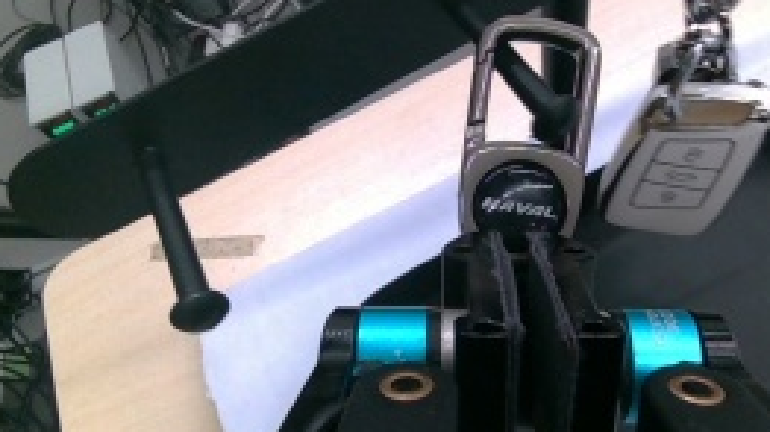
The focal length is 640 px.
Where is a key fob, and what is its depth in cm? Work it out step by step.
Pixel: (677, 171)
Edge pixels: (632, 123), (739, 184)
Apparent size = √((739 - 632)² + (184 - 123)²) = 123 px
Physical size ≈ 3.7 cm
Distance = focal length · physical size / apparent size = 640 · 3.7 / 123 = 19.3 cm
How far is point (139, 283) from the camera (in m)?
0.355
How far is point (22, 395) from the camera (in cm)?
95.4
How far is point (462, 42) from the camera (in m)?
0.134
